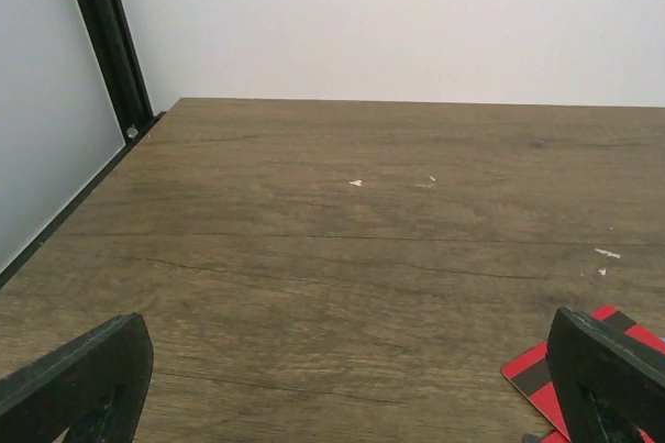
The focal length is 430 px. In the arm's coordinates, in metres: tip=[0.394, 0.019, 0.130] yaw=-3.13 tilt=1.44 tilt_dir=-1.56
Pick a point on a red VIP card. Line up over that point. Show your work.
Red VIP card: pixel (529, 372)
Where the gripper would land: below the picture
Gap right in the picture ≈ 0.090 m
Gap up in the picture ≈ 0.065 m
Picture right, in the arm's axes = (cos(yaw), sin(yaw)) = (cos(-3.13), sin(-3.13)) = (-1.000, -0.012)
Picture up, in the arm's axes = (-sin(yaw), cos(yaw)) = (0.012, -1.000)
Move = gap right · picture right + gap up · picture up = 0.090 · (-1.000, -0.012) + 0.065 · (0.012, -1.000) = (-0.089, -0.066) m
New position = tip + move = (0.394, 0.019) + (-0.089, -0.066) = (0.305, -0.047) m
Distance to move = √((-0.089)² + (-0.066)²) = 0.111 m
Lined up to begin with (within 0.02 m)? 0.111 ≥ 0.02, so no
